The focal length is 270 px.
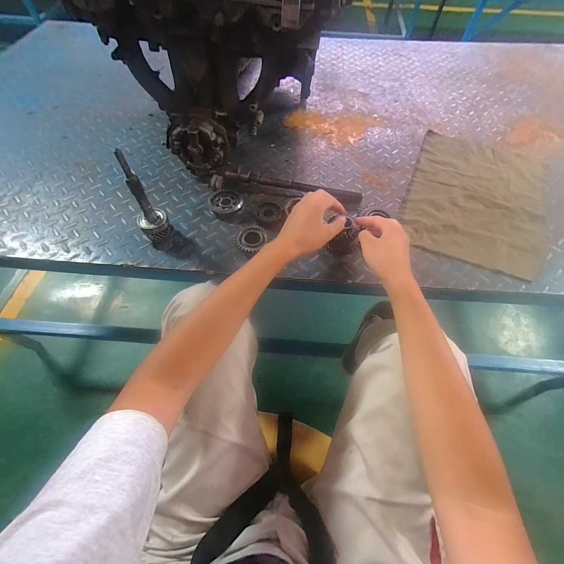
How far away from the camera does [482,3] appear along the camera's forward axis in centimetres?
177.9

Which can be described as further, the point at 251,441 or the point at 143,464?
the point at 251,441

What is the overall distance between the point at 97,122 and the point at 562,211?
1.166m

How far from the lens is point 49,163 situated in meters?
0.644

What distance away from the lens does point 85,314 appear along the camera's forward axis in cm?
132.7

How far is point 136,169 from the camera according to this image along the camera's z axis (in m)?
0.648

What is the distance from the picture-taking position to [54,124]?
2.389ft

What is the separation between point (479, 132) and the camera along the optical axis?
720 millimetres

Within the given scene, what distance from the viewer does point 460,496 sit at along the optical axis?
0.841 ft

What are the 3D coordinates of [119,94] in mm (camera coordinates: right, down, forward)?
(-495, -574, 824)

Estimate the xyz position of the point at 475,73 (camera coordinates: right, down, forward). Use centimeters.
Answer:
(62.2, -67.0, 86.6)

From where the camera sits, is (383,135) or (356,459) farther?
(383,135)

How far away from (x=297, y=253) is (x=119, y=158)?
0.292 m

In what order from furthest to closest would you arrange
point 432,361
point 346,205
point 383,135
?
point 383,135, point 346,205, point 432,361

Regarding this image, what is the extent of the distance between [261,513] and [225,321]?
0.936 ft

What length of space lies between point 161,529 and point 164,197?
57.4cm

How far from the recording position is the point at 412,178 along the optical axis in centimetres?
62.5

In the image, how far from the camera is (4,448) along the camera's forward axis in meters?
0.973

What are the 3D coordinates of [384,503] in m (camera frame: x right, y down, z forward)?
(0.125, 0.270, 0.329)

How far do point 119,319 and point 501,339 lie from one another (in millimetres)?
1705

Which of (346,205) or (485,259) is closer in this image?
(485,259)

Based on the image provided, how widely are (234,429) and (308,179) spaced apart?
530mm

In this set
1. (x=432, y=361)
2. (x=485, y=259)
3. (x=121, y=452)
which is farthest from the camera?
(x=485, y=259)
